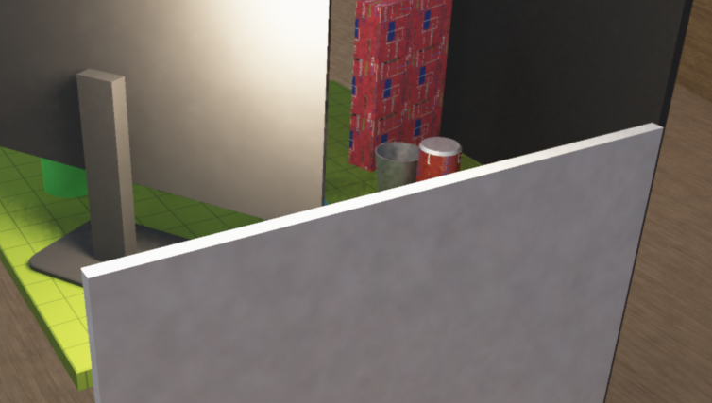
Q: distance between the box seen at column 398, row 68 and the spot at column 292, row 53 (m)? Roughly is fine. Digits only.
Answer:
0.5
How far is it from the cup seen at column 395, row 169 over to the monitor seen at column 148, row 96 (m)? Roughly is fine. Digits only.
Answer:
0.4
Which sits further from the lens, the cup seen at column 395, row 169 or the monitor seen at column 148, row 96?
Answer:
cup
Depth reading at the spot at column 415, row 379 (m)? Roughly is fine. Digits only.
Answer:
1.2
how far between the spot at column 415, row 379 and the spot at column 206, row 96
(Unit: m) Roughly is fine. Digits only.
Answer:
0.5
